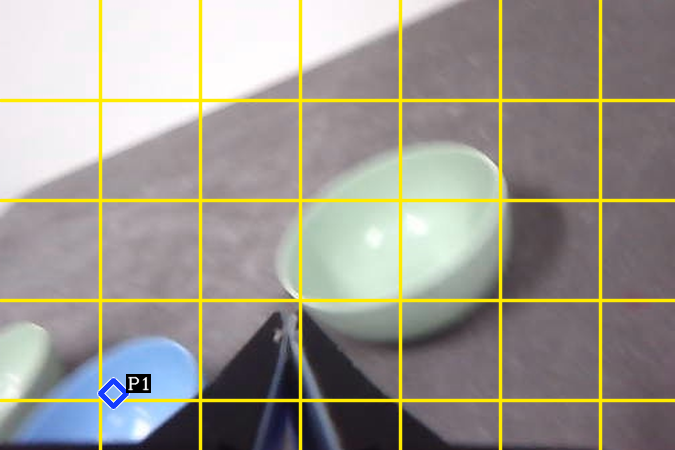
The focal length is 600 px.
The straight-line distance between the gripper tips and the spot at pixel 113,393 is 28.5 centimetres.
